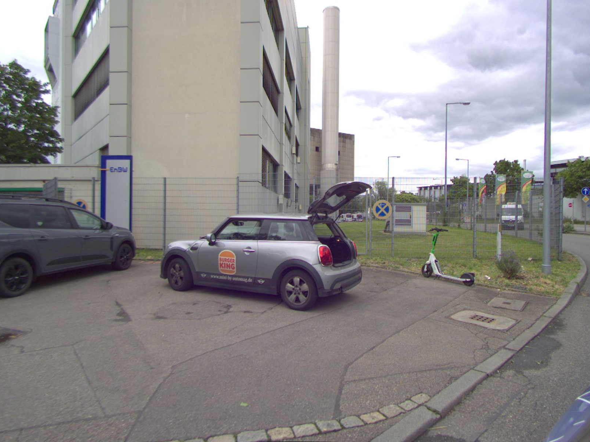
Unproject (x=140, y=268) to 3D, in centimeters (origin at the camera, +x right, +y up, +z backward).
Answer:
(-378, -112, -897)

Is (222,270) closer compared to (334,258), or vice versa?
(222,270)

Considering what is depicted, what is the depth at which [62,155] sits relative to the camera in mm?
21828

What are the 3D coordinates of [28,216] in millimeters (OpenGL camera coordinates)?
(-4679, 72, -6427)

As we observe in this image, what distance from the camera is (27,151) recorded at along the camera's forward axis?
2792 cm

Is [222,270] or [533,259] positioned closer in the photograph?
[222,270]

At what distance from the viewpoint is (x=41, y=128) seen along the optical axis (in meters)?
27.7

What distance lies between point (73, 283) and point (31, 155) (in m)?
26.1

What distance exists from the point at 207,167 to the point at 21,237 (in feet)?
26.6

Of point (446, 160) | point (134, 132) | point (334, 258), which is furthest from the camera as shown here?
point (446, 160)

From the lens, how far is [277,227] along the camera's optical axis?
20.1 ft

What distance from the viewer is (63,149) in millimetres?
21830

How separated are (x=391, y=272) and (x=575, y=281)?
3.78 meters

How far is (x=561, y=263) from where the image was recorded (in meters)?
10.3

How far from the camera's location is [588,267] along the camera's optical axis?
967 cm

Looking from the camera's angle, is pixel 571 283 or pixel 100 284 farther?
pixel 571 283

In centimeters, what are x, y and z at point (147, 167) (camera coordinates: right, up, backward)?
(-566, 199, -1403)

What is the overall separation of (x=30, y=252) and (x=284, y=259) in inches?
174

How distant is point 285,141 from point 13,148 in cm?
2114

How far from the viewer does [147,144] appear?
14.0 m

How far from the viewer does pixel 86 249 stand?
7611 millimetres

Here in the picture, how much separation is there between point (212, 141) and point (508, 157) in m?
66.3

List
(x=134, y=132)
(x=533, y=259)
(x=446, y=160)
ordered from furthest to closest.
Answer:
(x=446, y=160), (x=134, y=132), (x=533, y=259)
